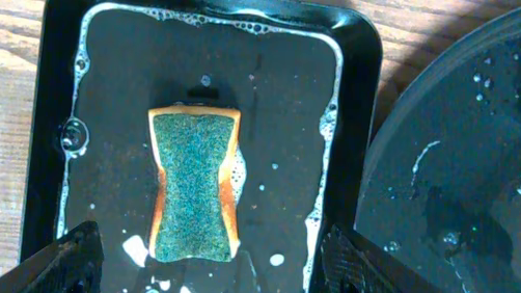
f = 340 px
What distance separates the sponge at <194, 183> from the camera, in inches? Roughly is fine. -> 8
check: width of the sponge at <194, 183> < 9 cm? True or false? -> true
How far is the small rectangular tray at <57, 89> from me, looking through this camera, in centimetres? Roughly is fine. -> 20
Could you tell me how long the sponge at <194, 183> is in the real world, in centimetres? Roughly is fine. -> 9
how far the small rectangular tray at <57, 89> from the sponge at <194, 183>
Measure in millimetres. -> 97
